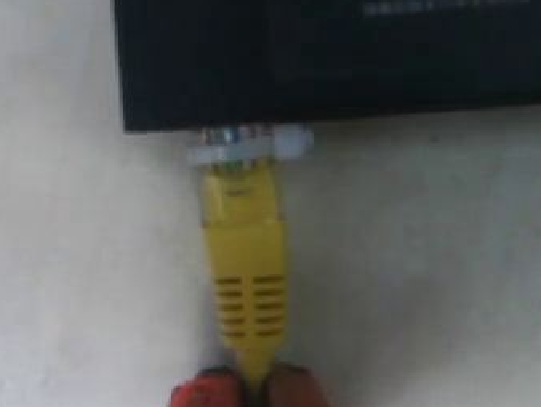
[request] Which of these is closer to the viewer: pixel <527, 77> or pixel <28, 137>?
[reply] pixel <527, 77>
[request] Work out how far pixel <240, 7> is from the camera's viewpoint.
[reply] approximately 0.094 meters
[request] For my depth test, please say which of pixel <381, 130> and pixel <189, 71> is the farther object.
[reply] pixel <381, 130>
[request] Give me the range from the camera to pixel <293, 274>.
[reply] approximately 0.123 meters
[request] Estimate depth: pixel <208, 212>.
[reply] approximately 0.107 meters
